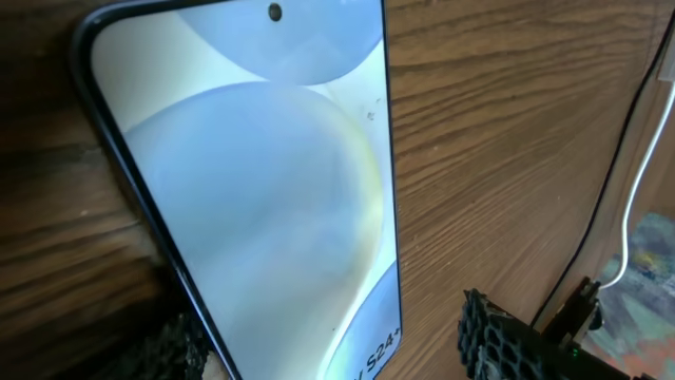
In the gripper's camera frame, the direction toward the phone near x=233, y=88 is up.
Along the camera's viewing axis, the phone is 3.0 inches out.
The phone is positioned to the gripper's left.
